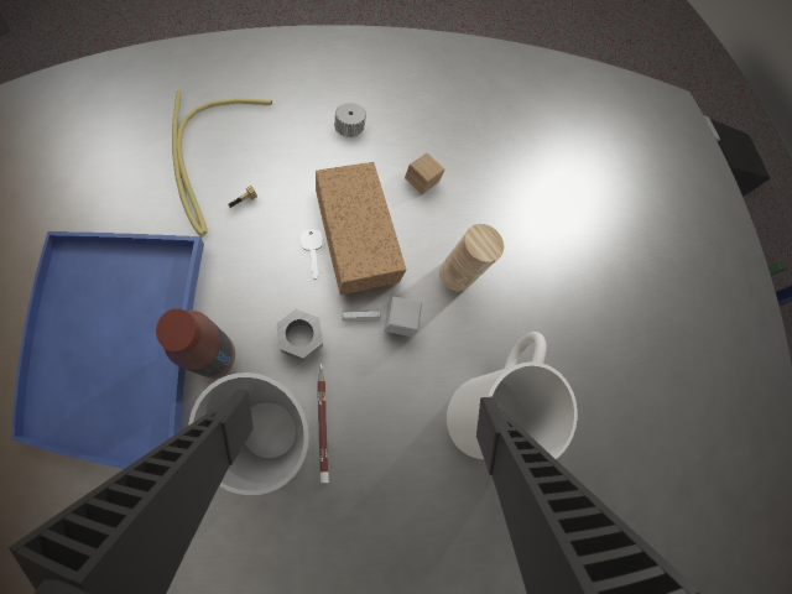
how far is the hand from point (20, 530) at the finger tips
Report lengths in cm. Roughly 44 centimetres.
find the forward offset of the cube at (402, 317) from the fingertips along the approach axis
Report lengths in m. Roughly 0.21 metres.
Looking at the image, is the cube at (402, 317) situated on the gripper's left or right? Right.
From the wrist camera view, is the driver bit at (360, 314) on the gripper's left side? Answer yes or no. Yes.
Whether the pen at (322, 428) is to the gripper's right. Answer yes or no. No.
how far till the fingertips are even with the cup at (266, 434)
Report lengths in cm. Roughly 16 centimetres.
